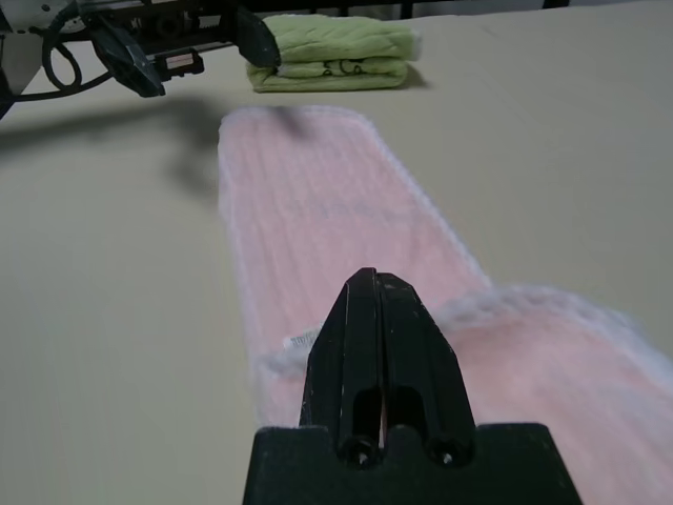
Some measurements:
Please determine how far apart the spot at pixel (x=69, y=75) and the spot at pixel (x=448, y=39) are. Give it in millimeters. about 476 mm
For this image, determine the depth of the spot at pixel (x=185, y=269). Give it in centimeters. about 22.4 cm
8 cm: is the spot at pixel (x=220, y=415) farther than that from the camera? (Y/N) Y
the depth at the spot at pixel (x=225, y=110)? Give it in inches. about 15.1 in
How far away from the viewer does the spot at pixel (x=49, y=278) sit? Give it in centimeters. about 21.7 cm
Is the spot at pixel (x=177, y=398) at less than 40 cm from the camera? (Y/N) Y
